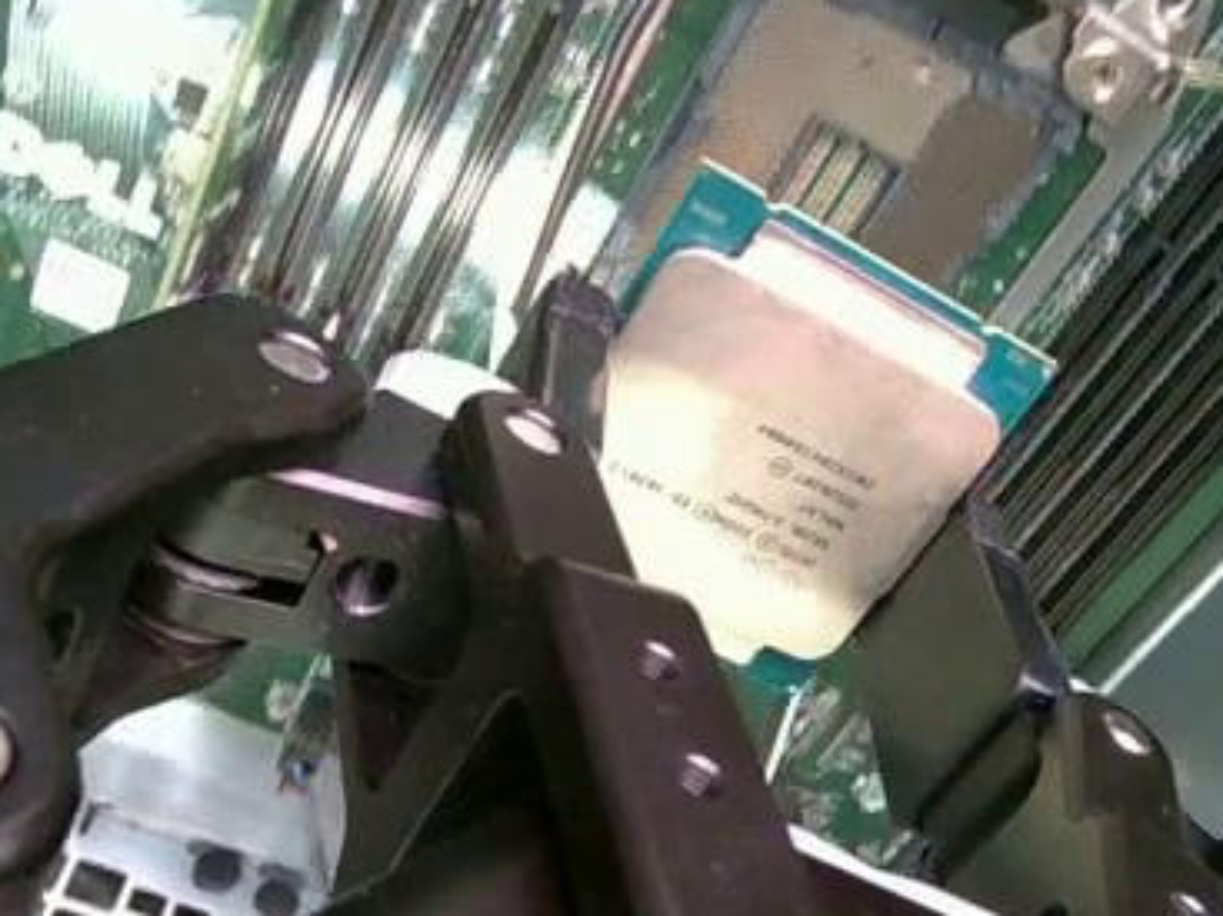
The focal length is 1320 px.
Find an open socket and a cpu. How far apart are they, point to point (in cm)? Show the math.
Open socket: pixel (871, 104), depth ≈ 18.6 cm
Cpu: pixel (808, 454), depth ≈ 14.5 cm
Offset in the image plane ≈ 5.5 cm
Depth offset = 18.6 - 14.5 = 4.1 cm
Distance = √(offset in the image plane² + depth offset²) = √(5.5² + 4.1²) = 6.9 cm
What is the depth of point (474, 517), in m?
0.102
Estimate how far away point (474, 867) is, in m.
0.074
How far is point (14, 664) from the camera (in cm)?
6.7
